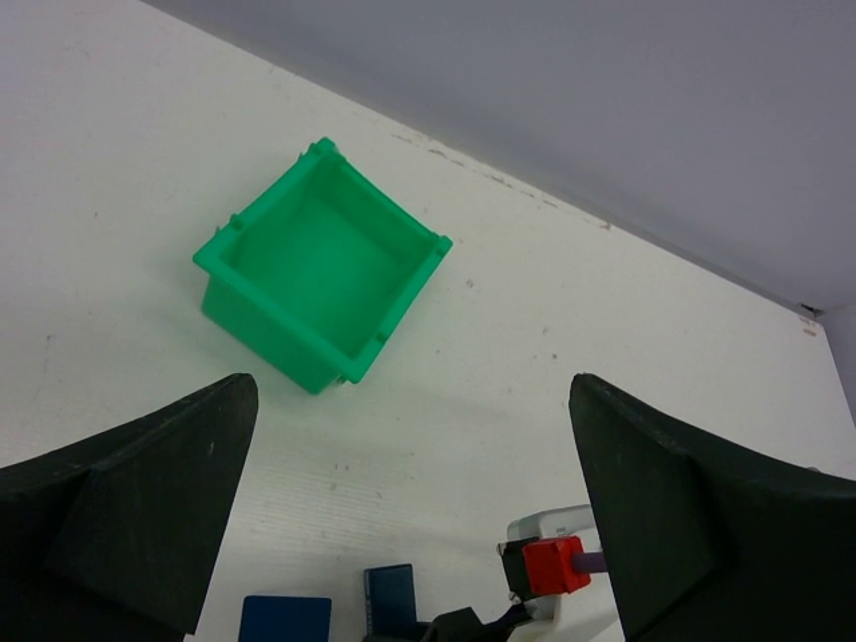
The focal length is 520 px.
At what distance from the camera does the green bin appear?
Options: 342 mm | 218 mm
342 mm
would the green bin be more than 300 mm across
Options: Yes | No
No
